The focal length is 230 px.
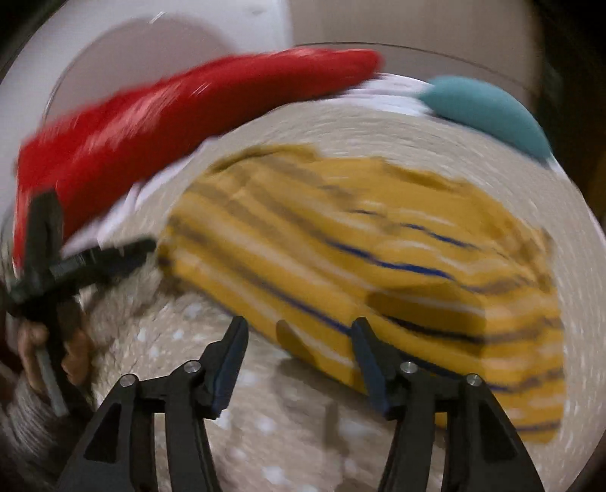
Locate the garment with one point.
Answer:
[379,257]

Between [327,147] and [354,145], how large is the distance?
2.02 inches

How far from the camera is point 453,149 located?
14.41 inches

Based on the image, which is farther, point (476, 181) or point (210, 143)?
point (210, 143)

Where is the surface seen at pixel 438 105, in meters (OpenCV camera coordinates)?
(0.334, -0.369, 0.394)

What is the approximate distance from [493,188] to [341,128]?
0.33m

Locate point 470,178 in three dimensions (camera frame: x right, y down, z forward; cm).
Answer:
(29.6, -14.0, 30.5)

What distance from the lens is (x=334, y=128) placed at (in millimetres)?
446

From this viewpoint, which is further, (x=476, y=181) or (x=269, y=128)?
(x=269, y=128)

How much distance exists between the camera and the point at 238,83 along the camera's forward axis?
44.9 cm

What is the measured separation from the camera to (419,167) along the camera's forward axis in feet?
1.08

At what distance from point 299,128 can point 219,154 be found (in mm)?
186

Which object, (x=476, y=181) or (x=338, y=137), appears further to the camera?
(x=338, y=137)

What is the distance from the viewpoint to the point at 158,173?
46.0 cm

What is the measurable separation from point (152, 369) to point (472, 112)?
0.72 meters

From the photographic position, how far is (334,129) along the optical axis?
444 millimetres

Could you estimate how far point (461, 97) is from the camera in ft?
1.19

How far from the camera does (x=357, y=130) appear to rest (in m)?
0.43
